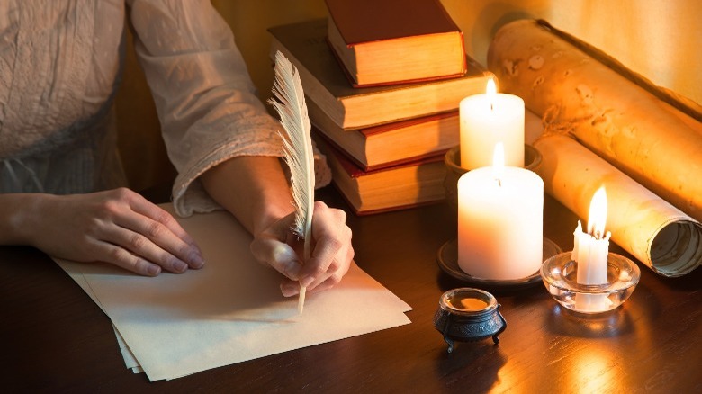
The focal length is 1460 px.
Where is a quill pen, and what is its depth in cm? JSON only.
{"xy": [295, 150], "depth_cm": 144.8}
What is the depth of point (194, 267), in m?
1.514
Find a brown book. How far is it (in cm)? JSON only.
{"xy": [367, 98], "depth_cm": 157.2}
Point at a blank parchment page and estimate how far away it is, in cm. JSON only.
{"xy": [229, 305], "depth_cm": 143.4}
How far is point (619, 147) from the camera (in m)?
1.560
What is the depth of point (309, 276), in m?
1.405
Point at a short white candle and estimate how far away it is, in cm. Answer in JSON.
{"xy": [499, 221], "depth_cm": 141.4}
